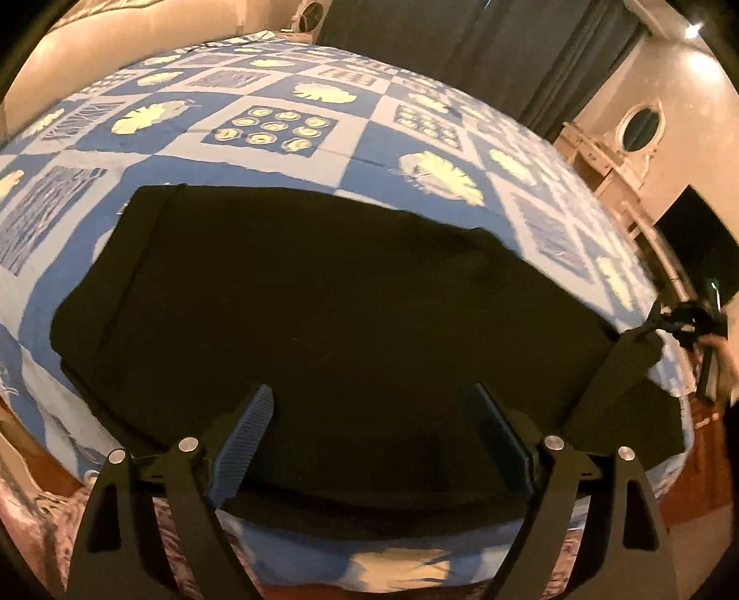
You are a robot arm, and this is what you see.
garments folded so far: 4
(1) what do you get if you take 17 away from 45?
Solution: you get 28.
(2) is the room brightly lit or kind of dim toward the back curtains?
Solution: kind of dim back there
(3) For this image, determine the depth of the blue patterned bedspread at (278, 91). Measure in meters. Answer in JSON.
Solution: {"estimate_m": 0.409}
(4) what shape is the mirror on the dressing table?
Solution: it's oval.
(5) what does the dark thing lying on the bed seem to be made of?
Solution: some kind of fabric
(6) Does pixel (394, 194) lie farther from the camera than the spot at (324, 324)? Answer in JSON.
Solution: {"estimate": true}
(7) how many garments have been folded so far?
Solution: 4 garments have been folded so far.
